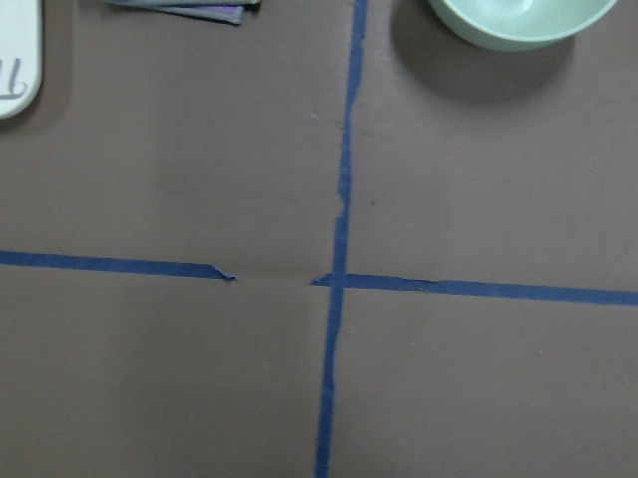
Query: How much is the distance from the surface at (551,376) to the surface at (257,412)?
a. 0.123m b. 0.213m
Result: b
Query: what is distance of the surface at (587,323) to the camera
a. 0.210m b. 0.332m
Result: b
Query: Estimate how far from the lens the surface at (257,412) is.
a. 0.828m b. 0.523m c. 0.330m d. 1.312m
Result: c
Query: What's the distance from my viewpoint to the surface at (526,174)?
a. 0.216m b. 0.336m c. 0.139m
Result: b
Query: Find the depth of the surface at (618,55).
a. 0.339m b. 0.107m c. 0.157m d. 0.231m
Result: a
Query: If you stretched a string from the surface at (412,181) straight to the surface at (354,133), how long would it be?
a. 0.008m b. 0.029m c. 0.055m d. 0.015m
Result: c
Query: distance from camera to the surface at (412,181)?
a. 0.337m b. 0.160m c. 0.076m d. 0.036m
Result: a
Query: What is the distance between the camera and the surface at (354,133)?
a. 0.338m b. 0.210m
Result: a
